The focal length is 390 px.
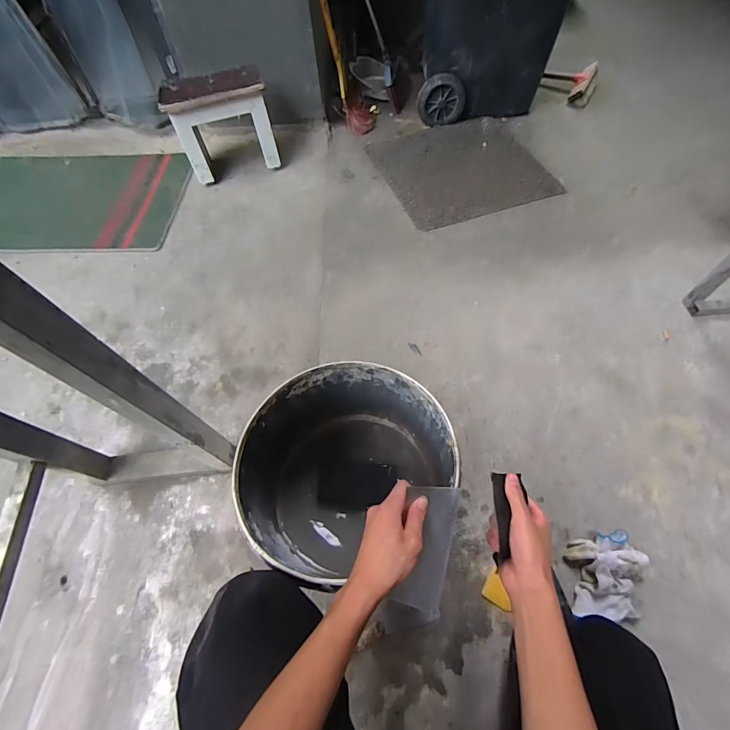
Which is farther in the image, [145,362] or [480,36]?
[480,36]

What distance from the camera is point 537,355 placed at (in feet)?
3.315

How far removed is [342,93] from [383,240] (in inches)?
27.75

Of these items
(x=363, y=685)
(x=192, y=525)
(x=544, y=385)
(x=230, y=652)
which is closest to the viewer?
(x=230, y=652)

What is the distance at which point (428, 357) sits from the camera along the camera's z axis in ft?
3.277

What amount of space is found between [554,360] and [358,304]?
21.34 inches

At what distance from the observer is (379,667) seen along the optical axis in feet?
2.301

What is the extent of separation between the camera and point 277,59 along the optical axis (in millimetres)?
1279

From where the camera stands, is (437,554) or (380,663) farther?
(380,663)

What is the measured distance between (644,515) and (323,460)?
67.7 centimetres

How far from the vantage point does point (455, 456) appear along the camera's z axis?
52.8 centimetres

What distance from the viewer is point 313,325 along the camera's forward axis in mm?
1055

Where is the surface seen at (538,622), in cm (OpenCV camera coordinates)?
(18.2, 27.1, 40.8)

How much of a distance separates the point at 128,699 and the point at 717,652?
3.464 ft

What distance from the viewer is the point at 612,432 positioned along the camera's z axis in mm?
888

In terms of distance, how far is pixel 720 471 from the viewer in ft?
2.720

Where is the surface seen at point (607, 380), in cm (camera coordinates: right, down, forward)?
(60.4, 3.9, 96.4)

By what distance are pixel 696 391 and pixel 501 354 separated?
0.464 m

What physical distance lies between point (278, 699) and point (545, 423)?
2.524 feet

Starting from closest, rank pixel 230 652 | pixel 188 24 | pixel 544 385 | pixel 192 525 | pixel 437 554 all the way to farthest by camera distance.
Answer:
1. pixel 230 652
2. pixel 437 554
3. pixel 192 525
4. pixel 544 385
5. pixel 188 24

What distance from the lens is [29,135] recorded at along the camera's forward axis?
1.485 m

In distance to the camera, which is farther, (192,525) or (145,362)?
(145,362)

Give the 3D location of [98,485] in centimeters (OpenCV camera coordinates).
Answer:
(-58.8, 26.4, 86.0)
